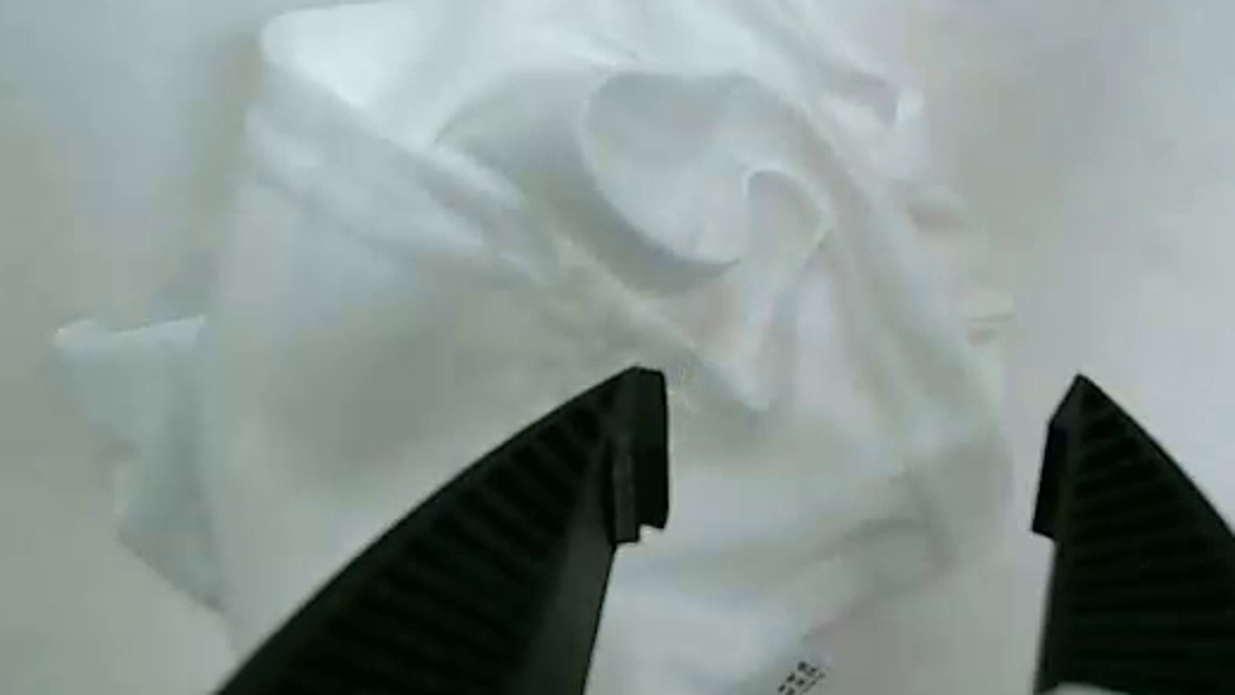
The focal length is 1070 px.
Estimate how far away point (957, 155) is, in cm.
21.9
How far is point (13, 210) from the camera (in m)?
0.23
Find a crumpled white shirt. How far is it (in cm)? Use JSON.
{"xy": [558, 301], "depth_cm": 23.1}
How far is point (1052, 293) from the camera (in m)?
0.23
